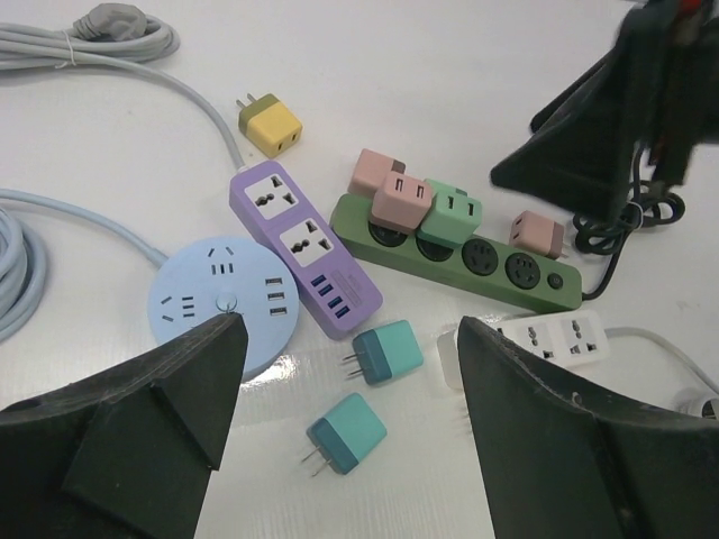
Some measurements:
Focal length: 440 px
**Question:** If the photo were rotated 180 degrees, which side of the pink plug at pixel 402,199 would the white power strip at pixel 570,339 be on, right or left?
**Answer:** Left.

**Question:** In a mirror-image copy of this photo, is the pink plug to the right or left of the white power strip at pixel 570,339?
**Answer:** Right.

**Question:** The green power strip at pixel 488,268 should sit in the middle of the final image. Adding canvas is not allowed, only trimming: which side, left or right?
**Answer:** Left.

